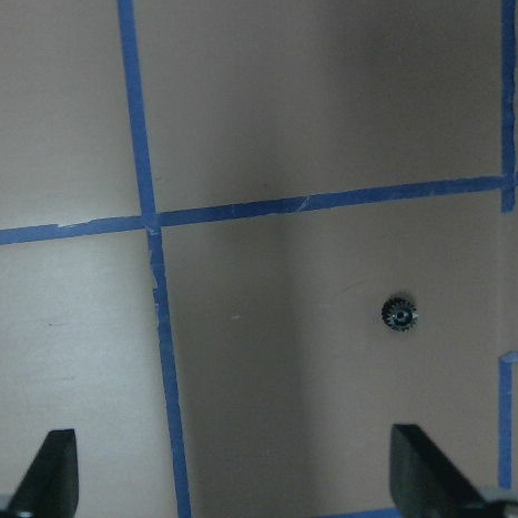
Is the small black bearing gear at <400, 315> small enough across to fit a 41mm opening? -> Yes.
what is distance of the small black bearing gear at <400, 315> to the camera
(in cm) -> 36.1
